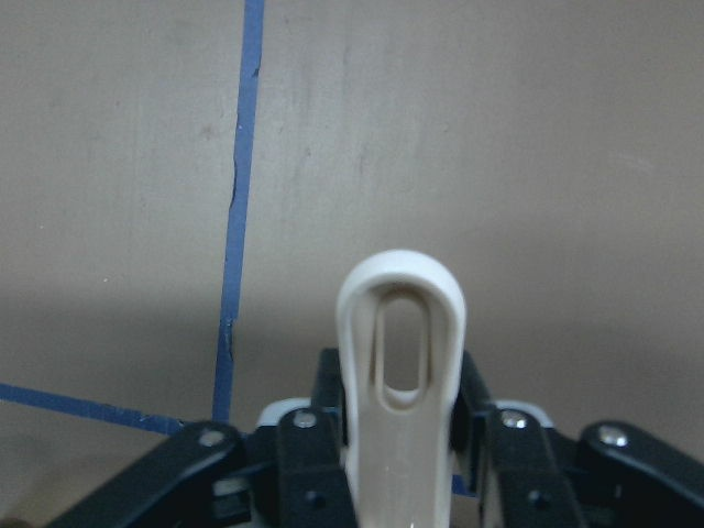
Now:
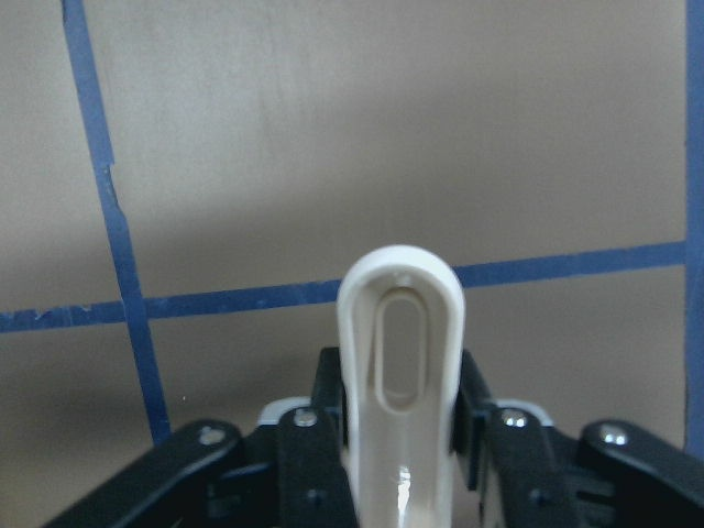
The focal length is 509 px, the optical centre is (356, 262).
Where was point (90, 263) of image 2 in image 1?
[195, 390]
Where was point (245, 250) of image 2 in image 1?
hidden
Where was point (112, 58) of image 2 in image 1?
[257, 236]
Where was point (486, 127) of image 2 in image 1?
[556, 371]
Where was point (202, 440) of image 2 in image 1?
on the gripper
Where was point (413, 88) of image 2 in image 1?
[497, 322]
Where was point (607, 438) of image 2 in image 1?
on the gripper
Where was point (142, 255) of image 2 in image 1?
[238, 396]
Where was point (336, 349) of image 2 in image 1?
on the gripper
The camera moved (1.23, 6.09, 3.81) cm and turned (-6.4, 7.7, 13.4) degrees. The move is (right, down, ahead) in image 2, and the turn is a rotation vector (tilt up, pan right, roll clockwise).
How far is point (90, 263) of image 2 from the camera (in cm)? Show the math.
In image 1: (195, 390)
Lens distortion: small
With the camera's turn undone = (195, 390) rotated by (6.4, -7.7, -13.4) degrees = (151, 378)
Parallax in y = 378 - 263 = 115 px
Pixels from centre = 378 - 262 = 116 px
Depth = (focal length * move down - pixels from centre * move ahead) / parallax = (509 * 6.09 - 116 * 3.81) / 115 = (3099.81 - 441.96) / 115 = 2657.85 / 115 = 23.1 cm
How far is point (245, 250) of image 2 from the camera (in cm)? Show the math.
In image 1: hidden, so can't triangulate
Estimated depth ~ 22.5 cm
